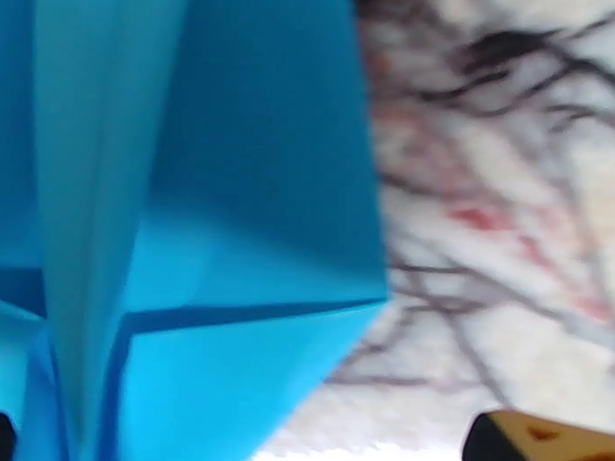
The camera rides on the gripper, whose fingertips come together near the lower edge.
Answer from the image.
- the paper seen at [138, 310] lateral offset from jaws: Left by 1.5 centimeters.
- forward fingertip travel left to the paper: 3.2 centimeters.
